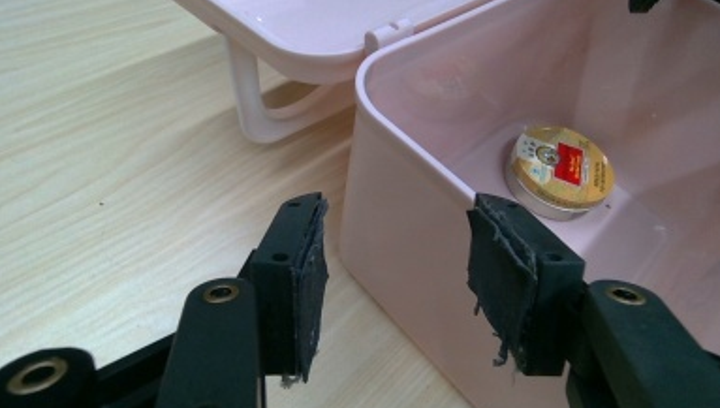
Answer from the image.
how much farther is the tin @ (557, 170) compared to the lid @ (326, 19)
Round it. Answer: approx. 4 centimetres
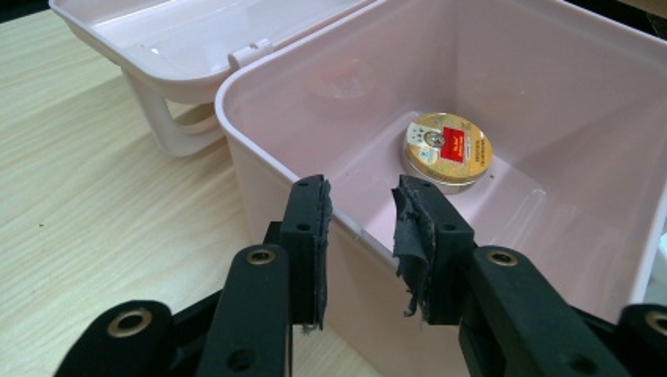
how much farther is the red label @ (447, 150) compared to the surface at (225, 38)
Round it. Answer: approx. 4 centimetres
